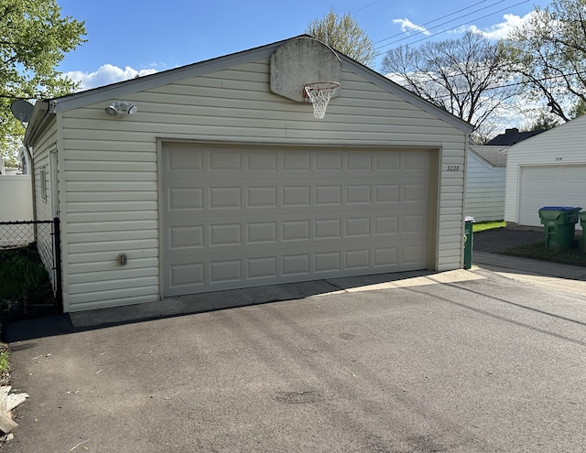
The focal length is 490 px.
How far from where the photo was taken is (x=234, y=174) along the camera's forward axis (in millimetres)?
7113

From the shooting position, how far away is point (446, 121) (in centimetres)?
852

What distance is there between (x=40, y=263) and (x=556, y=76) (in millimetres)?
26688

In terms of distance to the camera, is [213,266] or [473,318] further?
[213,266]

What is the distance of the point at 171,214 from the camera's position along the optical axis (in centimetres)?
675

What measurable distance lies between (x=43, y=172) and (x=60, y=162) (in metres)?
4.03

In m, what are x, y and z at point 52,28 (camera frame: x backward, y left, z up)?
(-17.84, 8.84, 7.27)

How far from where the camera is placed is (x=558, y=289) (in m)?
8.13

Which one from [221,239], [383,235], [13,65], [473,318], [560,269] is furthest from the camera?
[13,65]

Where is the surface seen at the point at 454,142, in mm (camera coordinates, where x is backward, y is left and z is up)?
(-8633, -2876, 1499)

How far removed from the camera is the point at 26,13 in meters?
17.5

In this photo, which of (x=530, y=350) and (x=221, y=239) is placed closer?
(x=530, y=350)

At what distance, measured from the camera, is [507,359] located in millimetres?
4660

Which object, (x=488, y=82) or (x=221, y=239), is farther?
(x=488, y=82)

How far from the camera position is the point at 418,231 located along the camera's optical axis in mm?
8719

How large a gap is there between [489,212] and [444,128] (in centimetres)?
1155

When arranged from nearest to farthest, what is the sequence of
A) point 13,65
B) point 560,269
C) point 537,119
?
point 560,269, point 13,65, point 537,119

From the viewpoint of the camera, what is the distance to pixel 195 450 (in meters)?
3.12

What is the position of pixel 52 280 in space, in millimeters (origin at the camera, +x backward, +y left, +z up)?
(-7352, 3642, -819)

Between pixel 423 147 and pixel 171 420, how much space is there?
6.45m

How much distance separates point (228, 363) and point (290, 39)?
4.79 m

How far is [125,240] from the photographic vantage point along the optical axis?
6.38 meters

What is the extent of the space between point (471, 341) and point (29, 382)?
168 inches
